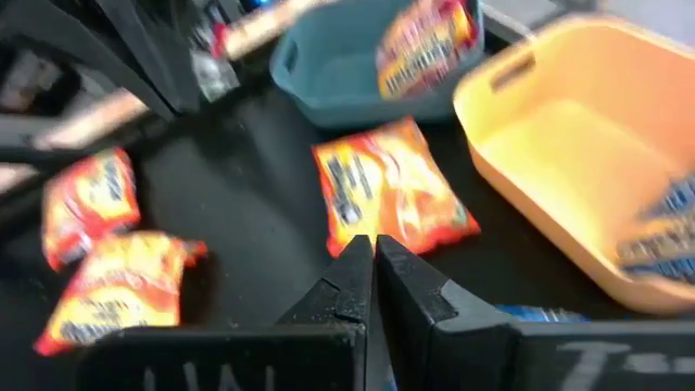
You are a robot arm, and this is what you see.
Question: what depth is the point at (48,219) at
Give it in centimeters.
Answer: around 39.9cm

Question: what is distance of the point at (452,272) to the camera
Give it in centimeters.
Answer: around 27.7cm

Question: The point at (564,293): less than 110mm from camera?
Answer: no

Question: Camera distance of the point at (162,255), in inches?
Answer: around 12.9in

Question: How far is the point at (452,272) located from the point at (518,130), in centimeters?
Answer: around 14.9cm

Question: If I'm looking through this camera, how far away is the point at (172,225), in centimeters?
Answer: around 39.2cm

